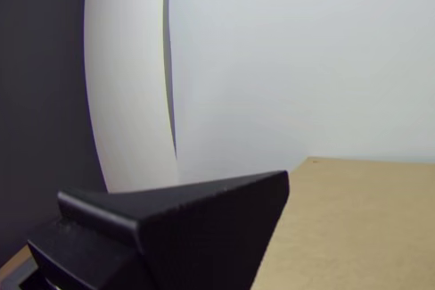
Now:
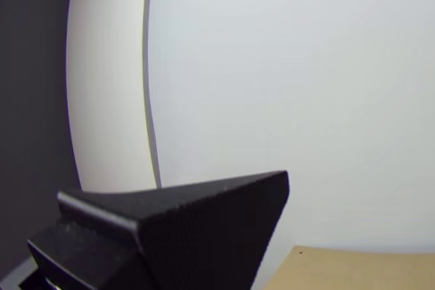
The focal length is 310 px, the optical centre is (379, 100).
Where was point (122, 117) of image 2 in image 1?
[138, 41]
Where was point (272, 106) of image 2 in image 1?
[292, 6]
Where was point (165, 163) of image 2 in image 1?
[177, 80]
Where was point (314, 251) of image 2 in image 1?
[326, 162]
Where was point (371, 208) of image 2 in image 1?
[390, 111]
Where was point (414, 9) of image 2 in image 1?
out of view
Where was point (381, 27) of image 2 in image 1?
out of view
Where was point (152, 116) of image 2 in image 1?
[169, 33]
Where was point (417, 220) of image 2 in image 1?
out of view
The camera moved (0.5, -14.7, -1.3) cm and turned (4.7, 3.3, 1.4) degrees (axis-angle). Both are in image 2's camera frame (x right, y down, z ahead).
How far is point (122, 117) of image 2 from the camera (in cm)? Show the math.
In image 1: (138, 41)
Lens distortion: too large to triangulate
Estimated depth ~ 65.3 cm
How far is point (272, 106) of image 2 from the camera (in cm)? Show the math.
In image 1: (292, 6)
Lens distortion: too large to triangulate
Estimated depth ~ 59.5 cm
